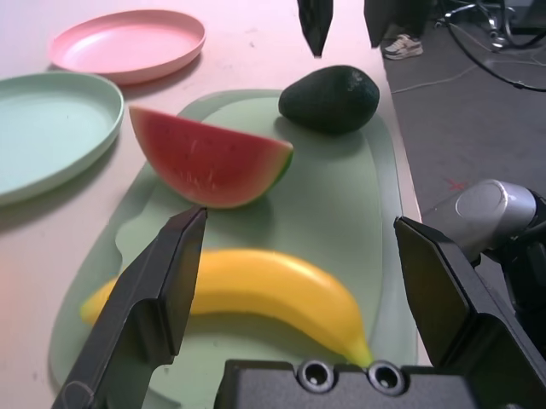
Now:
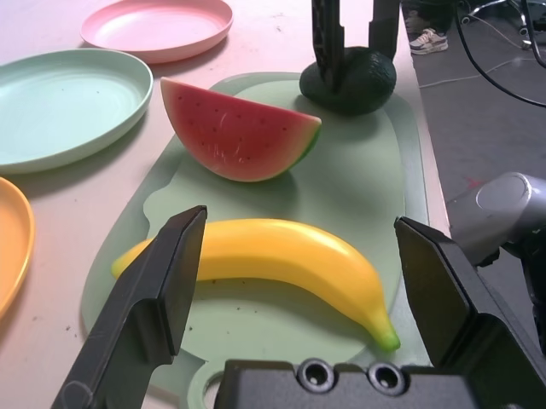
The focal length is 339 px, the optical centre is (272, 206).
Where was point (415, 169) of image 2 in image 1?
[391, 186]
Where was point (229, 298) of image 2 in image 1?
[207, 334]
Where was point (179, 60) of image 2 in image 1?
[152, 79]
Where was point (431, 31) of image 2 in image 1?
[405, 36]
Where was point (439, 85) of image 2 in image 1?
[416, 89]
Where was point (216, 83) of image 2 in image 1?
[190, 103]
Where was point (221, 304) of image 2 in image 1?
[198, 341]
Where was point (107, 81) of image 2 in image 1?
[76, 104]
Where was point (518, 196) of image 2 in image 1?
[495, 203]
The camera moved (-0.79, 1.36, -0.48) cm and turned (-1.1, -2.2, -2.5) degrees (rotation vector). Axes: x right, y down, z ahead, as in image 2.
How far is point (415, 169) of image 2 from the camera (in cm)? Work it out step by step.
Match in image 1: (391, 186)
Lens distortion: small
Corrected for the turn = (391, 186) rotated by (1.1, 2.2, 2.5) degrees = (407, 185)
Disparity in y = 185 − 169 = 16 px
Pixels from centre = 185 − 206 = -21 px
Depth = (focal length × move down − pixels from centre × move ahead) / disparity = (339 × 1.36 − (-21) × (-0.48)) / 16 = (461.04 − 10.08) / 16 = 450.96 / 16 = 28.2 cm
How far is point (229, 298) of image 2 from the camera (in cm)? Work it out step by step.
Match in image 1: (207, 334)
Lens distortion: small
Corrected for the turn = (207, 334) rotated by (1.1, 2.2, 2.5) degrees = (216, 323)
Disparity in y = 323 − 298 = 25 px
Pixels from centre = 323 − 206 = 117 px
Depth = (focal length × move down − pixels from centre × move ahead) / disparity = (339 × 1.36 − 117 × (-0.48)) / 25 = (461.04 − (-56.16)) / 25 = 517.2 / 25 = 20.7 cm
